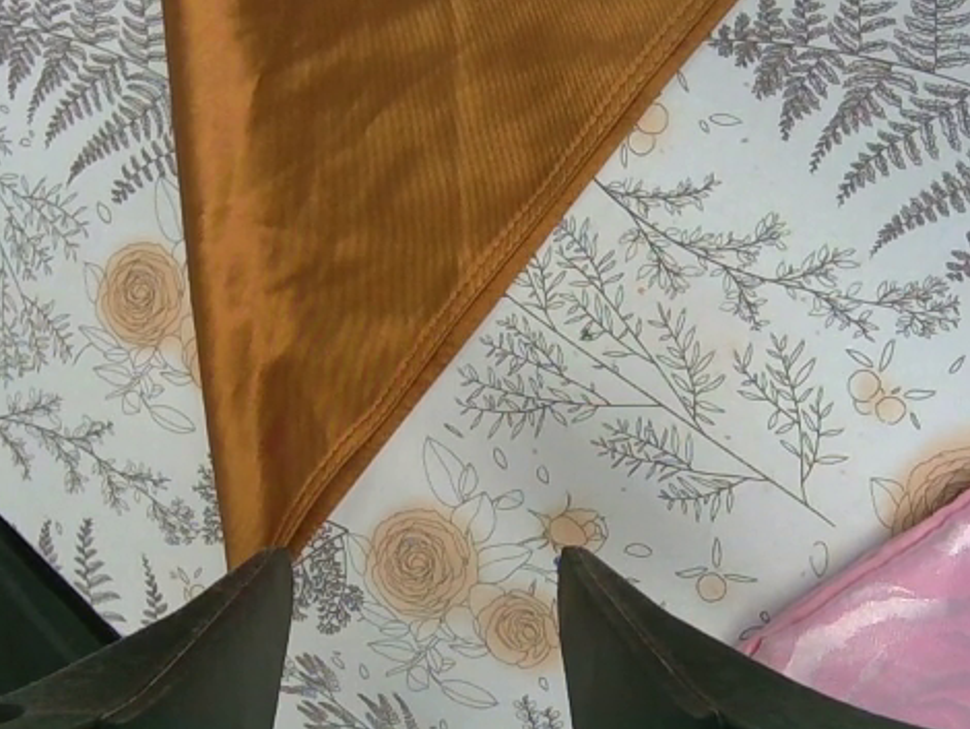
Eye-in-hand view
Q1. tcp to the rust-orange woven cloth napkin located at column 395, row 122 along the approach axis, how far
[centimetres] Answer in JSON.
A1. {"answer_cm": 18.3}

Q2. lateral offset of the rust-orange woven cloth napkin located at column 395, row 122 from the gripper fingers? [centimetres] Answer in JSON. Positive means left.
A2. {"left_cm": 1.1}

